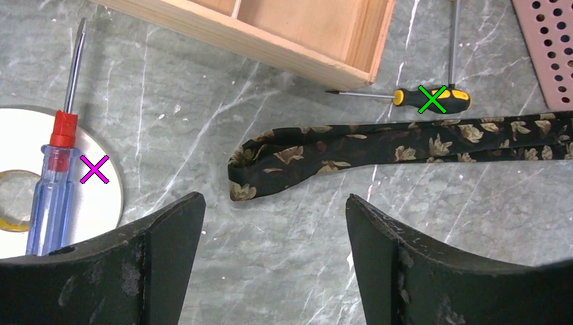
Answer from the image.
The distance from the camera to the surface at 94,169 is 20.3cm.
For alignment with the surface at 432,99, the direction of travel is right.
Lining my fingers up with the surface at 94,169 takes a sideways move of 12.8cm to the left.
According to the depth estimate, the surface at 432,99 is 28.2cm from the camera.
